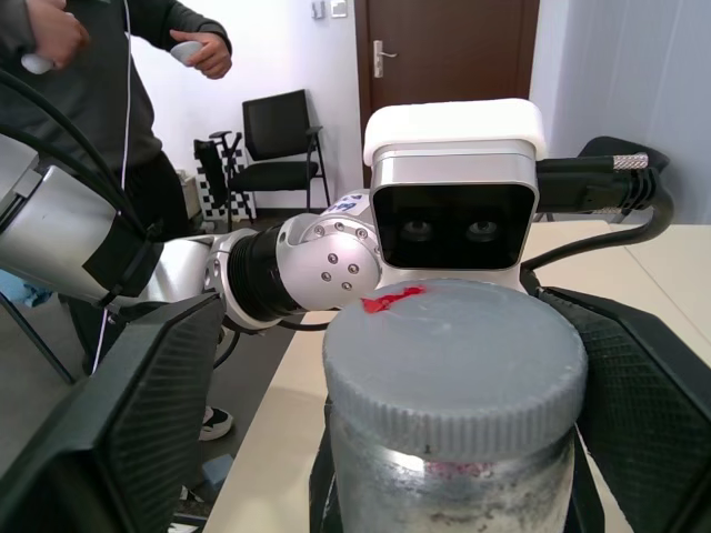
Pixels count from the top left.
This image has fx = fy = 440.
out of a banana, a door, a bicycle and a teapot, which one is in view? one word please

door

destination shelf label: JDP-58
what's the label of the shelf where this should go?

it should go to the shelf labelled JDP-58.

Checking: how far is the spot at (681, 304) from the spot at (154, 511)? Answer in mm. Return JSON.

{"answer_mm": 561}

Report the depth value at the lid at (456, 351). Answer in mm. Return JSON.

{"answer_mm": 75}

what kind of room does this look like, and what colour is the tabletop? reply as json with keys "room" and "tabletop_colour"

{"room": "office or lab", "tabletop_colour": "cream"}

Not the pixel distance, the real one: how far is the lid at (456, 351) from the spot at (477, 103)? Answer in mm. Return JSON.

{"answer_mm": 67}

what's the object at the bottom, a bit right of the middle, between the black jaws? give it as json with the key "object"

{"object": "jar with a grey screw-on lid"}

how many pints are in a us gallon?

8 pints

Please tell me the depth of the spot at (154, 511) as seen from the camera. Answer in mm. Return JSON.

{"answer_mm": 64}

